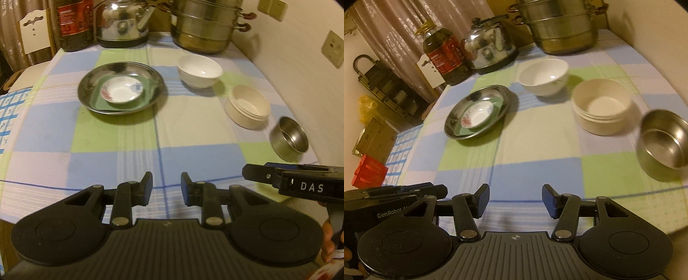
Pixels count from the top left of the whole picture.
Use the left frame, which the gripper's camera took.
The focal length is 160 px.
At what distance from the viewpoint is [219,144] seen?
1.068ft

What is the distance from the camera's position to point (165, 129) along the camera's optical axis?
0.33m

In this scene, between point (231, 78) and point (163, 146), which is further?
point (231, 78)

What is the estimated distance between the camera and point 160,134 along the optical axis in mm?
326

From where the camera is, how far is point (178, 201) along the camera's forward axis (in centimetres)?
25.1

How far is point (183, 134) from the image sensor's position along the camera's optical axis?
0.33m

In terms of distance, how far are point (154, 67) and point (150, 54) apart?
3.83 inches

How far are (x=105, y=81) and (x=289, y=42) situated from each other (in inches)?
25.33

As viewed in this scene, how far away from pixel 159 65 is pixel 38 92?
40.1cm

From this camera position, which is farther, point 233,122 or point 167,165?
point 233,122

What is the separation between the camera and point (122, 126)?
327 millimetres

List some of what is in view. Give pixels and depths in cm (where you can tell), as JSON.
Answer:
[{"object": "steel kettle", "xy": [122, 22], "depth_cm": 46.3}, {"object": "small flowered white dish", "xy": [121, 90], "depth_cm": 38.5}, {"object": "stacked steel steamer pot", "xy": [206, 25], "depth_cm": 45.8}, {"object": "steel bowl", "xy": [289, 140]}, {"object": "wall", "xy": [301, 75]}, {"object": "green plate", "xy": [148, 86], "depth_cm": 39.8}]

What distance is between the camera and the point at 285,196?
0.26 meters

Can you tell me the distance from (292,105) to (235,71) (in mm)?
248

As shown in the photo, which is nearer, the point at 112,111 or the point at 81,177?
the point at 81,177

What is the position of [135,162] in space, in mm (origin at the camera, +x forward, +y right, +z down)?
(284, -58, 47)

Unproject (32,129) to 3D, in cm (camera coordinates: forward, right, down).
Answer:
(28.7, -33.0, -1.8)

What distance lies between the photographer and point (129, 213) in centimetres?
6.7
